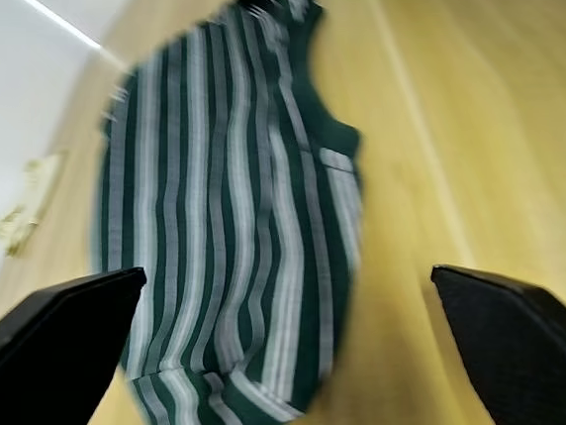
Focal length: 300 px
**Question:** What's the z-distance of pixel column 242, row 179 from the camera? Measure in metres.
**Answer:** about 0.196m

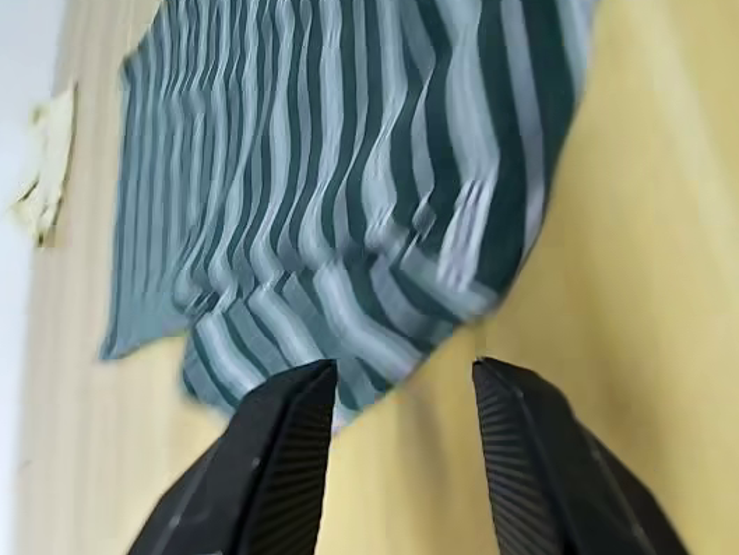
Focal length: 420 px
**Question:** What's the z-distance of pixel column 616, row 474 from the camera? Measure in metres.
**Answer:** about 0.055m

